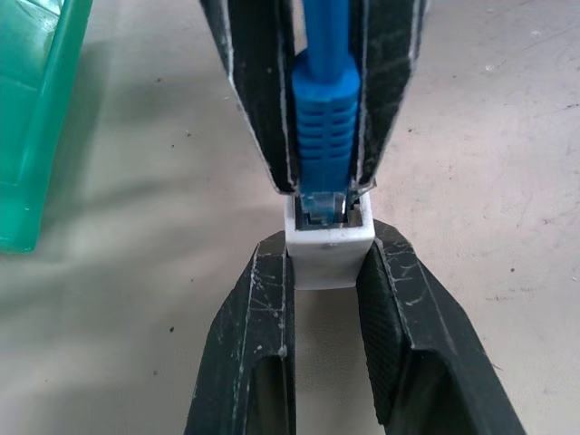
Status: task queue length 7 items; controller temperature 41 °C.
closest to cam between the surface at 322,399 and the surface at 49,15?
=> surface at 322,399
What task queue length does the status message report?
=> 7 items
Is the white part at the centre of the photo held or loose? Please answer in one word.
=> Held
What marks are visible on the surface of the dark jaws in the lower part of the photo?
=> Pale scratches and scuffs
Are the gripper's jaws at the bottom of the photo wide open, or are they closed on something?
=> They are closed on a small white object.
